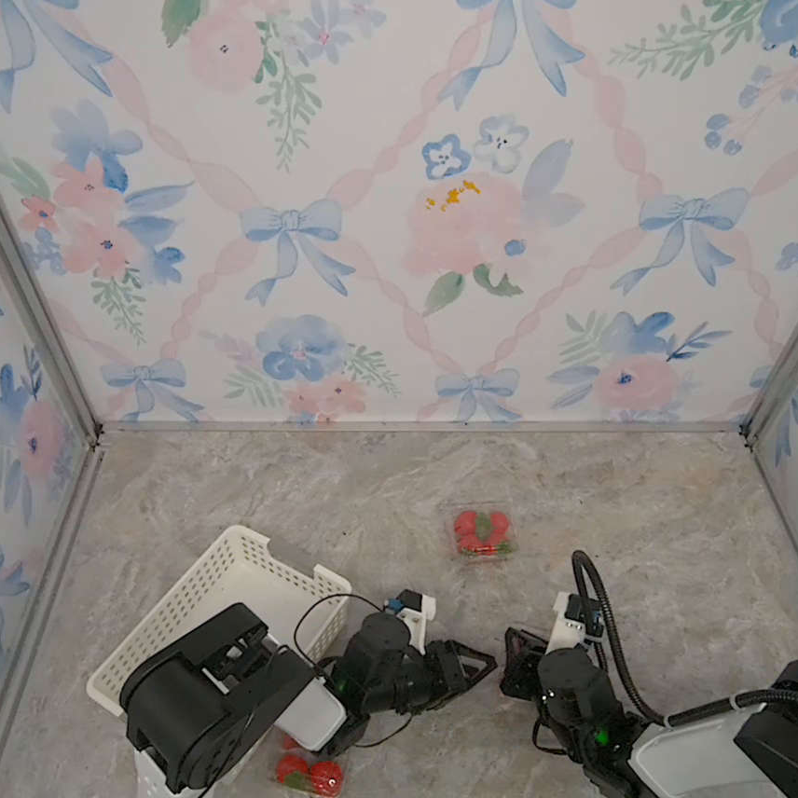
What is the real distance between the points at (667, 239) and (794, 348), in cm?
30.9
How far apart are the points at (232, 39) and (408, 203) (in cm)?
28.9
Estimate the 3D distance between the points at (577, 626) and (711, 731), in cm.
25.2
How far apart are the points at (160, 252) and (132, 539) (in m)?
0.434
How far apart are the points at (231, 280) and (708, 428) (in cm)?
86.9
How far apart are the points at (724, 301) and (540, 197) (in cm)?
35.4
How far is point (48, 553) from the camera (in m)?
1.125
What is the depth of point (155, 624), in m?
0.918
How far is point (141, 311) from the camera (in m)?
1.095
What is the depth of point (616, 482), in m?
1.167
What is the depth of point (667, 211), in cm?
96.9
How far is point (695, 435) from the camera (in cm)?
122.8
